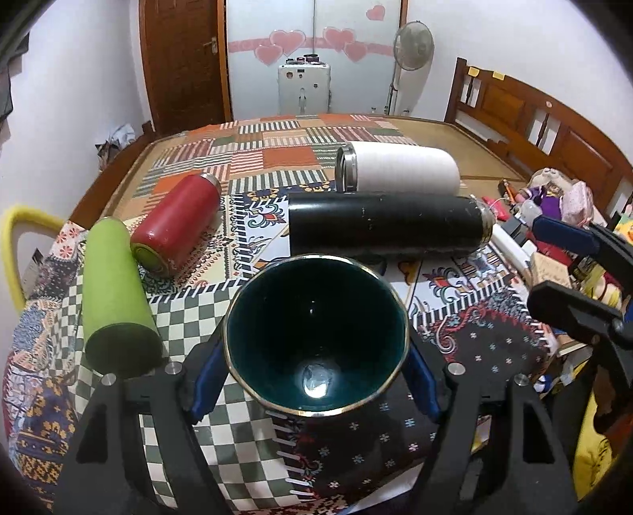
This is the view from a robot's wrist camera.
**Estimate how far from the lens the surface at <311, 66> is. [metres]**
about 1.289 metres

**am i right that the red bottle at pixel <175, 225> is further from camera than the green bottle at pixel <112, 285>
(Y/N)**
Y

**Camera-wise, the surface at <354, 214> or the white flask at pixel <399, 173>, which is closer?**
the surface at <354, 214>

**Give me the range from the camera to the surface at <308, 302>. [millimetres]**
about 119 millimetres

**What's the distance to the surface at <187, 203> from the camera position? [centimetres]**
about 21.7 centimetres

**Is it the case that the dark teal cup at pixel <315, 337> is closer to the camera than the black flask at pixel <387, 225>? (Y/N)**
Y

